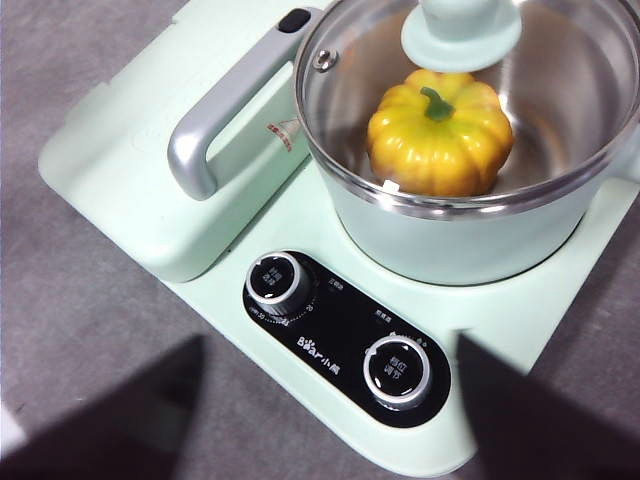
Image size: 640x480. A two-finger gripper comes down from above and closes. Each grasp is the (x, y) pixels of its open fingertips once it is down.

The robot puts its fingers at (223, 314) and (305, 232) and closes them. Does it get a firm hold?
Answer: No

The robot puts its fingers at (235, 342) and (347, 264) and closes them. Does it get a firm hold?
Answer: No

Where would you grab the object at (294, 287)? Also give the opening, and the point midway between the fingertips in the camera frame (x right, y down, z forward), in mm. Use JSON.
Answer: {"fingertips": [[254, 241], [315, 337]], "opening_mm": 76, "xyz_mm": [-27, 29, 269]}

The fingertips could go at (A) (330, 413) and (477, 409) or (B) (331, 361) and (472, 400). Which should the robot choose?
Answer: B

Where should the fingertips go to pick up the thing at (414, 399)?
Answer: [[361, 346], [443, 404]]

